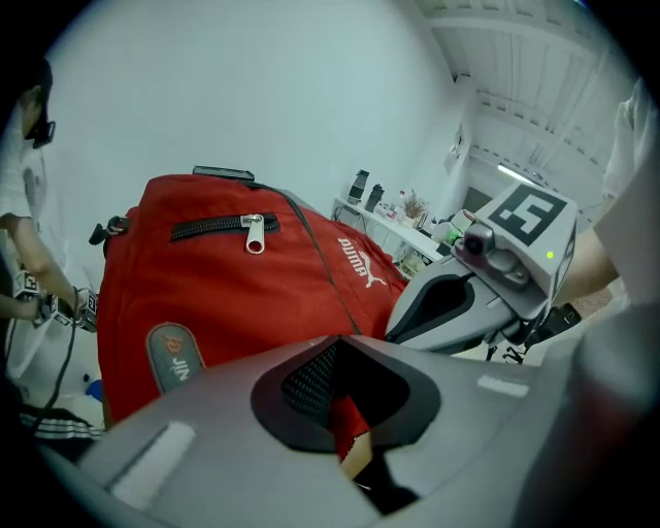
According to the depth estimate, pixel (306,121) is 64.2cm from the camera.
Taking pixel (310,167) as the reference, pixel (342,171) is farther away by 14.9cm.
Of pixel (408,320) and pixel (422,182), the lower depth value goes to pixel (408,320).
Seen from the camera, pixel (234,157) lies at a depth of 56.8cm.
